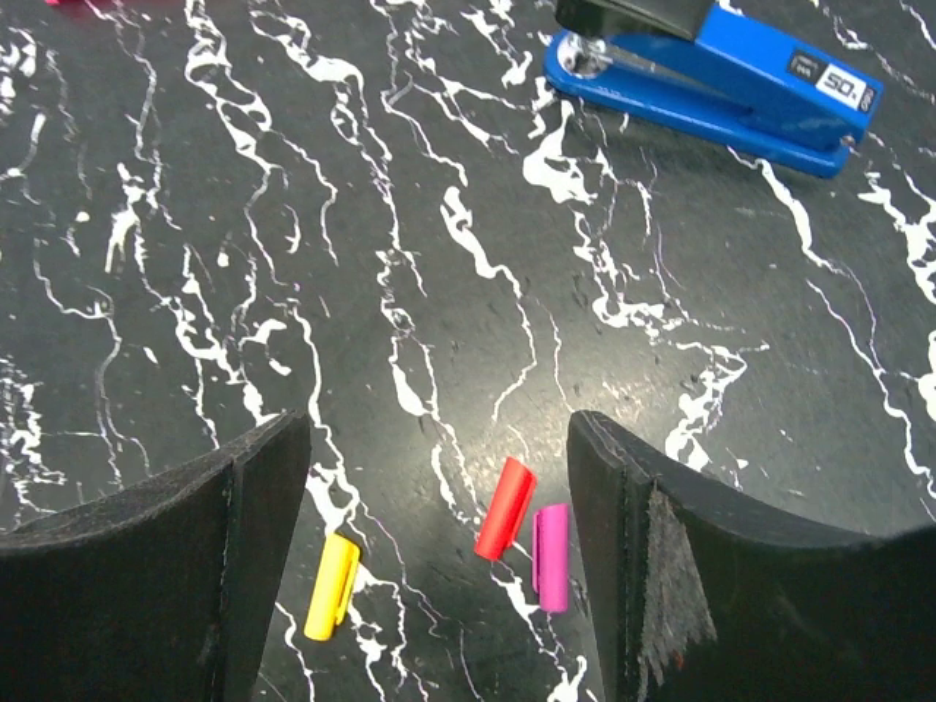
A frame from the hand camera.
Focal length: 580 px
Question: Sorting the blue stapler and the purple cap at (549, 556) by pixel row counted from the top, smallest first, which ends up first in the list: the purple cap at (549, 556) or the blue stapler?
Answer: The blue stapler

Question: In image terms, which way, left or right, should the gripper shift to go from the red cap at (506, 509) over to the yellow cap at (331, 585)?
Answer: Left

Question: Viewed from the camera, which direction does the blue stapler move if it trades places with the red cap at (506, 509): left or right?
Answer: Left

Question: Seen from the camera, does reaching the blue stapler from its right put the hand between the purple cap at (549, 556) and the blue stapler?
Answer: No

Question: If pixels are streamed from the bottom row upward, does the blue stapler arrive before the purple cap at (549, 556)?
Answer: No

